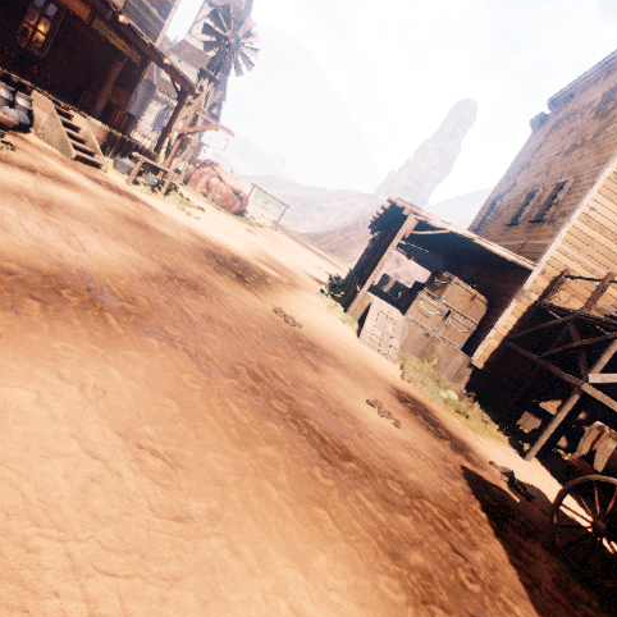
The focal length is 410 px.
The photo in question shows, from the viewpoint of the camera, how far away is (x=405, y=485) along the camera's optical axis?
412 cm

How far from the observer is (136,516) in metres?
2.08

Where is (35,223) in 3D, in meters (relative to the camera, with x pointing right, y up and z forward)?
(-3.26, 1.01, 5.08)

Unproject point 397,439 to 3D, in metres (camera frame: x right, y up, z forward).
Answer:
(1.17, -1.71, 5.24)

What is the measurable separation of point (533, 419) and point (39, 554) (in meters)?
13.3

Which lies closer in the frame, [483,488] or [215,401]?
[215,401]

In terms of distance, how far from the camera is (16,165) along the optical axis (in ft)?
23.1

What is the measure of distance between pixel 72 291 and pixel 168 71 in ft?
40.7

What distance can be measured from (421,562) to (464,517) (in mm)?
1391

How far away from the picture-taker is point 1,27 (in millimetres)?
11026

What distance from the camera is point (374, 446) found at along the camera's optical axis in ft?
15.1

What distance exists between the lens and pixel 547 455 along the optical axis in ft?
32.5

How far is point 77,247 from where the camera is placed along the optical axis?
5138 mm

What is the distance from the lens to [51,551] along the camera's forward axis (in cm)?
172

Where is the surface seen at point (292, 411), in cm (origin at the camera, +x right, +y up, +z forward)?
(-16, -108, 426)

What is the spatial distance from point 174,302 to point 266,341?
1.40 metres

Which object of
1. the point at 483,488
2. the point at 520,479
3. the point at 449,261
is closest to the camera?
the point at 483,488

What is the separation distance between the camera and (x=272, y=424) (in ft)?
12.2

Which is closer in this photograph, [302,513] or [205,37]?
[302,513]

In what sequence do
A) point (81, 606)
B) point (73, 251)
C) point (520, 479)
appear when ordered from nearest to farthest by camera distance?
point (81, 606) → point (73, 251) → point (520, 479)

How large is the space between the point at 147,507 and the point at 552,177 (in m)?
16.3

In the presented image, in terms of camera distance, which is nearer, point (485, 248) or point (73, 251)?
point (73, 251)

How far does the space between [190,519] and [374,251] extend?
1703cm
